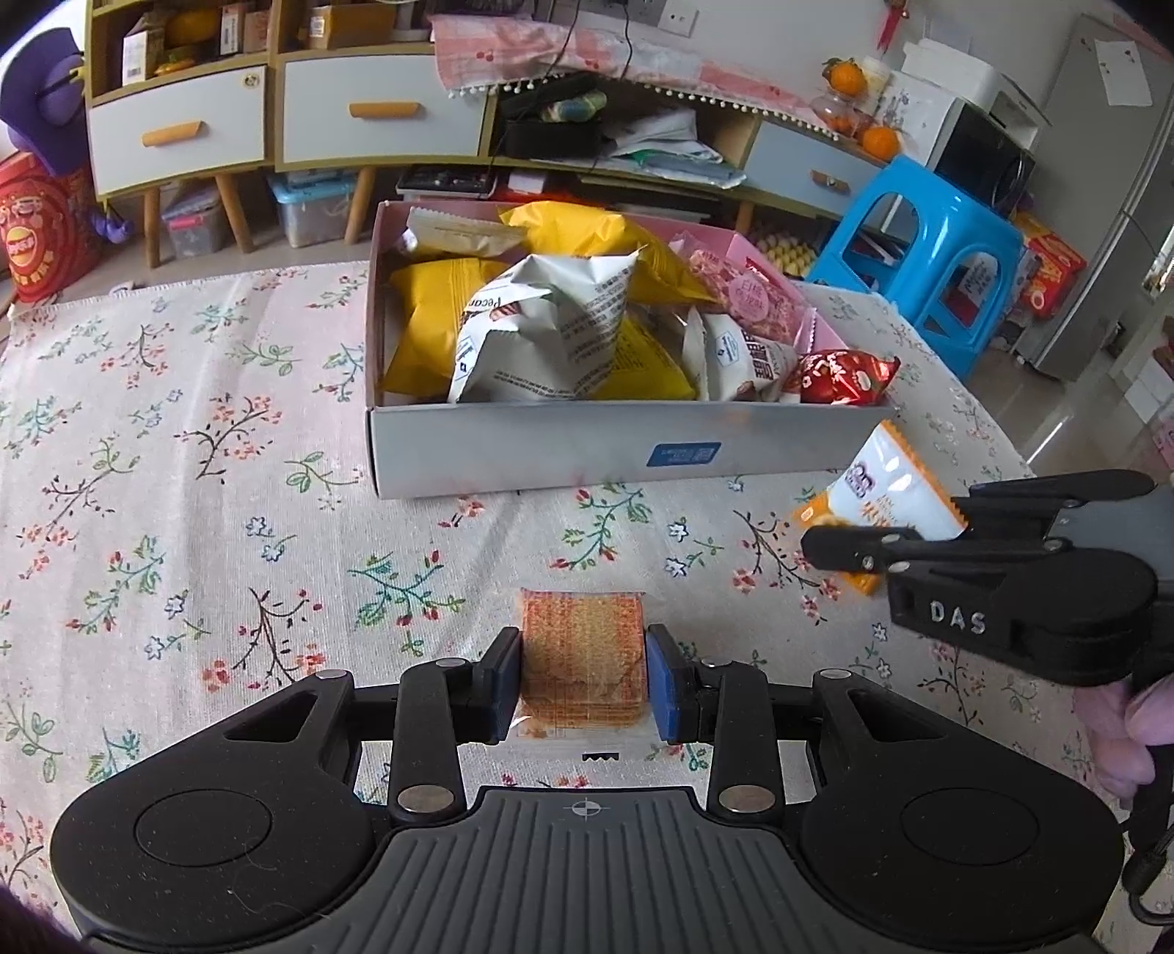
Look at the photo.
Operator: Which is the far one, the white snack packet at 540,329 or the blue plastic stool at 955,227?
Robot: The blue plastic stool is further.
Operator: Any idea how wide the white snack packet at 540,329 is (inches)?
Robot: roughly 2.2 inches
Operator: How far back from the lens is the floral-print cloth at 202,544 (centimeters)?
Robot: Looks like 17.6 centimeters.
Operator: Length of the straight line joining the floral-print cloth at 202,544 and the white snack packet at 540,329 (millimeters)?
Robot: Close to 154 millimeters.
